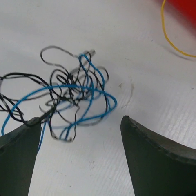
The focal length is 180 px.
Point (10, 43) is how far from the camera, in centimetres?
28.8 centimetres.
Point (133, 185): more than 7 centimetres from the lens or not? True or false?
True.
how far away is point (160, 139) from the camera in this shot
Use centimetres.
9.7 centimetres.
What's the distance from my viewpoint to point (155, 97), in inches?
9.1 inches.
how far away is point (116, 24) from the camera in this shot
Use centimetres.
24.7 centimetres.
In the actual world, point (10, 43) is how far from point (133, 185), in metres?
0.285 metres.
